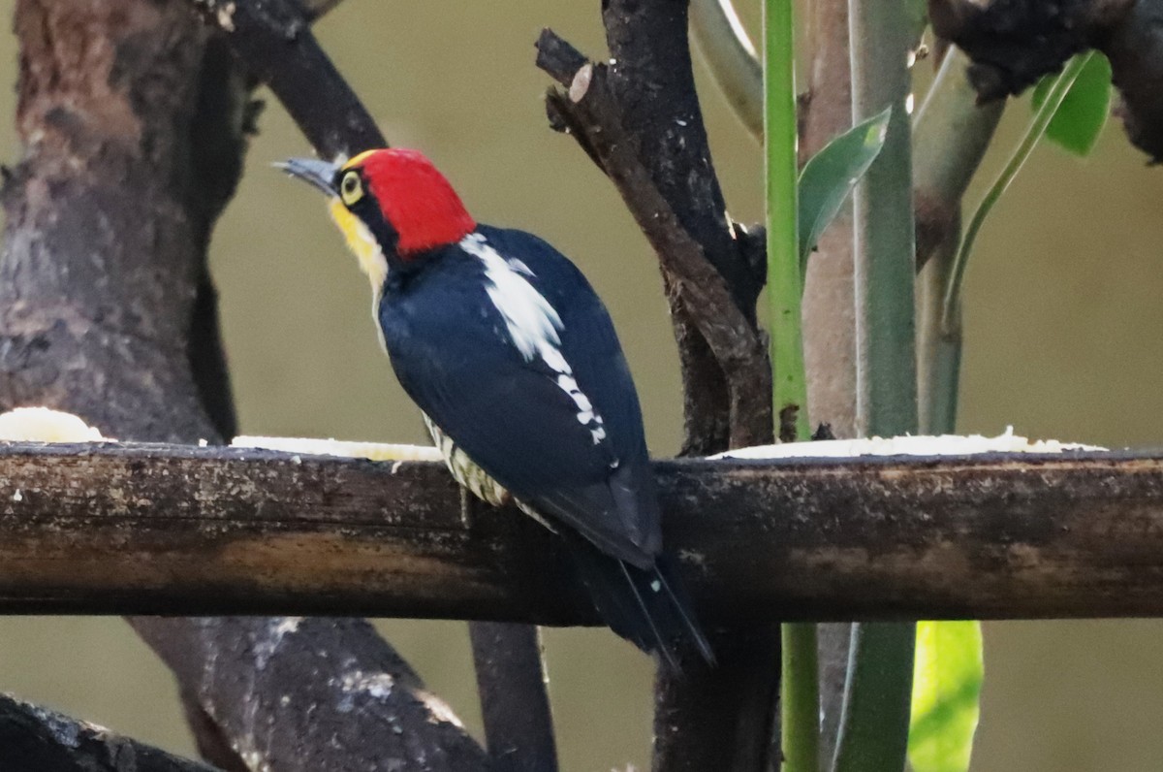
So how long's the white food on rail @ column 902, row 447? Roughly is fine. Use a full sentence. The object referred to as the white food on rail @ column 902, row 447 is roughly 11 centimetres long.
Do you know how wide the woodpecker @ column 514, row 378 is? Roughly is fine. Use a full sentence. A gripper closing on the woodpecker @ column 514, row 378 needs an opening of about 6 centimetres.
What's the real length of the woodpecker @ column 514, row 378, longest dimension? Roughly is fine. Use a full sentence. Based on the photo, the length of the woodpecker @ column 514, row 378 is estimated at 18 centimetres.
